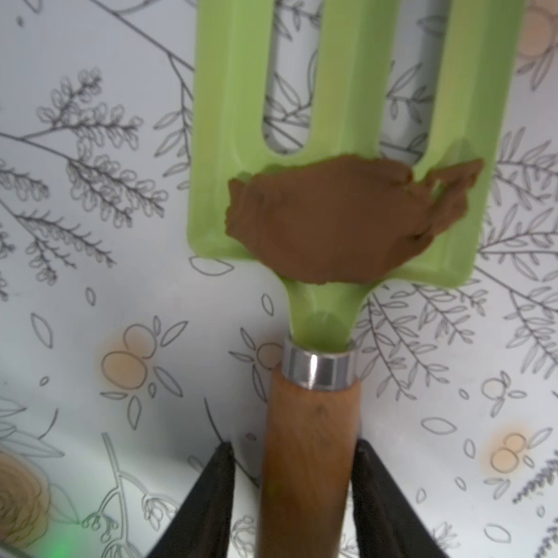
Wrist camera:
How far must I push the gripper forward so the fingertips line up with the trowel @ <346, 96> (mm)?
16 mm
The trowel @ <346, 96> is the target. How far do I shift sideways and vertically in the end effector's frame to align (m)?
right: 0.012 m; up: 0.090 m
